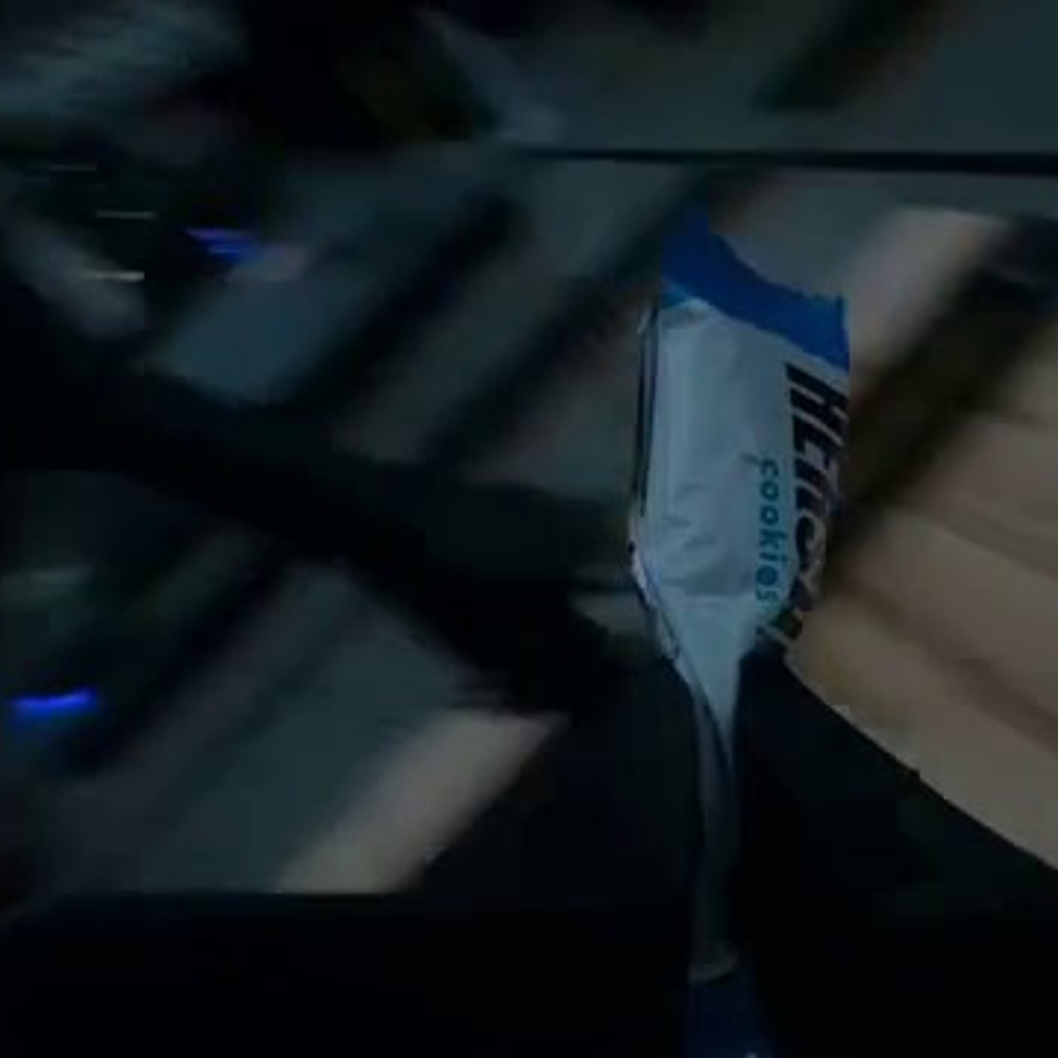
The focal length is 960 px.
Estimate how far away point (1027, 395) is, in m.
0.517
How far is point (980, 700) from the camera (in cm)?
42.2
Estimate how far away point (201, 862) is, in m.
2.325
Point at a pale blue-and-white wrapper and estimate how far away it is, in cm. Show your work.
Position in the image: (727, 518)
Edge pixels: (638, 583), (815, 591)
Span in the image = √((815 - 638)² + (591 - 583)²) = 177 px
True span ≈ 2.0 cm
Distance = focal length · true span / span in the image = 960 · 2.0 / 177 = 10.8 cm
